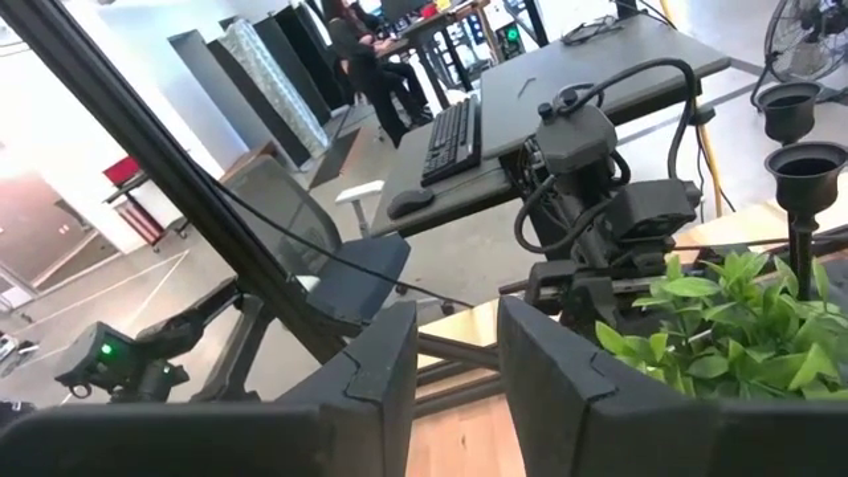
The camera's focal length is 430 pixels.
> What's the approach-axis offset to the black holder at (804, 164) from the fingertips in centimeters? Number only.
12.5
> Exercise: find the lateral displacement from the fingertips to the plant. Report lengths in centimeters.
17.5 to the right
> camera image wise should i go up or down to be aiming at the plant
down
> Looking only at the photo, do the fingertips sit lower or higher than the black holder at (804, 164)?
Lower
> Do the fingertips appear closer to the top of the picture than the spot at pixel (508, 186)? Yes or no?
No
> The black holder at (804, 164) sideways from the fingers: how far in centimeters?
18.9 to the right
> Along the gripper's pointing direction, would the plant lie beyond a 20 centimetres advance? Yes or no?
No
